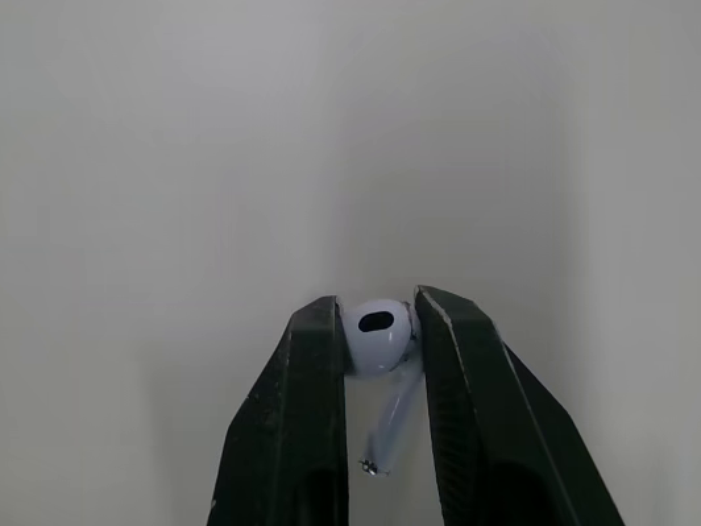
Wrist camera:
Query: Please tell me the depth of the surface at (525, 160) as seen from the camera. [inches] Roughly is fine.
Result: 4 in
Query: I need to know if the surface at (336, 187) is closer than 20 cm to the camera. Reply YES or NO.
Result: YES
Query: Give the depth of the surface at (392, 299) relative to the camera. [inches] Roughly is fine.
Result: 4 in
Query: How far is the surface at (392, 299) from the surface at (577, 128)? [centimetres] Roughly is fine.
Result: 5 cm
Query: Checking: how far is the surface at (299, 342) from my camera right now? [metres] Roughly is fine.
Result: 0.08 m
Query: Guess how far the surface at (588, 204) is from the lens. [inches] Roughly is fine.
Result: 4 in
